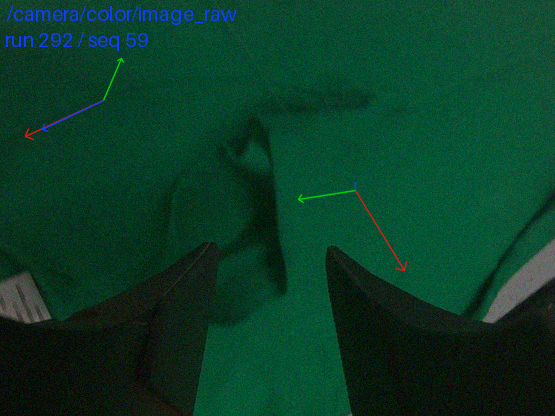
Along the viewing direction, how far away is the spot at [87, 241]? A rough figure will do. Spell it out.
six inches
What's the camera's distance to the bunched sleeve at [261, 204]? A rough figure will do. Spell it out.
seven inches
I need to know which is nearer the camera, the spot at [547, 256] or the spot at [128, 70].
the spot at [128, 70]
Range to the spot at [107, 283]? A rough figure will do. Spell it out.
six inches
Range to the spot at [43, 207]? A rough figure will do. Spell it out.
five inches
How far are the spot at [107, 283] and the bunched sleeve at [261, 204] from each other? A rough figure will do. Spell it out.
three inches
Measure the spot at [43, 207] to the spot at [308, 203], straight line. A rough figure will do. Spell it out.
five inches
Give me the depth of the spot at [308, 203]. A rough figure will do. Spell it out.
eight inches
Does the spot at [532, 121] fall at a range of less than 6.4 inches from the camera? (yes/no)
no
